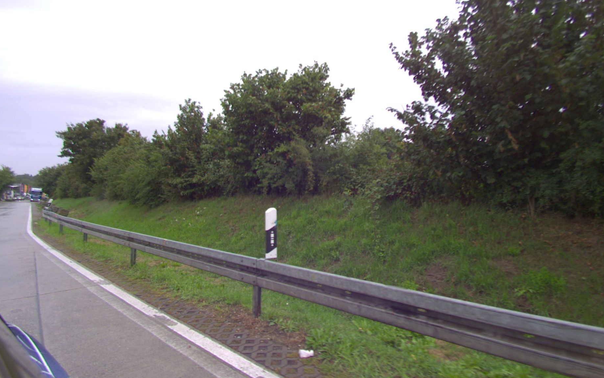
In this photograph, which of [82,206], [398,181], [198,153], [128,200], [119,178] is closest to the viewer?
[398,181]

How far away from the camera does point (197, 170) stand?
44.9 feet

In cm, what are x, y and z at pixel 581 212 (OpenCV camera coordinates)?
(448, 36, 532)

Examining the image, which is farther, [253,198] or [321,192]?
[253,198]

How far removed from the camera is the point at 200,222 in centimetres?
1130

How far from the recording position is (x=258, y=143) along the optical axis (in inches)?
414

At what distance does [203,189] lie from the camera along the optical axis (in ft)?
45.3

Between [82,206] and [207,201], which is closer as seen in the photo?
[207,201]

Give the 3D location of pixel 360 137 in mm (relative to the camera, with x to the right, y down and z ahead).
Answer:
(1718, -1491, 9717)

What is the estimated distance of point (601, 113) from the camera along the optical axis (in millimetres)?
4990

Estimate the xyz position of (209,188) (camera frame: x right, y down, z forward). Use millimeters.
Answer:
(-3916, -33, 13857)

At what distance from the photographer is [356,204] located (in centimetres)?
791

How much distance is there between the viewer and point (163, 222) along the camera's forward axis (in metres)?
12.9

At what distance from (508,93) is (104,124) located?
131 ft

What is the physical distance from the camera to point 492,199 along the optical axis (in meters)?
6.43

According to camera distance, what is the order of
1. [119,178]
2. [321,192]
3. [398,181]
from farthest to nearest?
1. [119,178]
2. [321,192]
3. [398,181]

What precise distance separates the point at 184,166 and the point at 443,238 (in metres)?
11.4

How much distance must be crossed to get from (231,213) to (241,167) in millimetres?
2514

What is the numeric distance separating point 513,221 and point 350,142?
477 centimetres

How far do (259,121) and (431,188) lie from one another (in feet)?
22.5

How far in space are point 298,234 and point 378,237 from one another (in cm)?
205

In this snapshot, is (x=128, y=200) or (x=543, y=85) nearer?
(x=543, y=85)

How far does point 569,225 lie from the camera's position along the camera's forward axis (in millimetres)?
5186
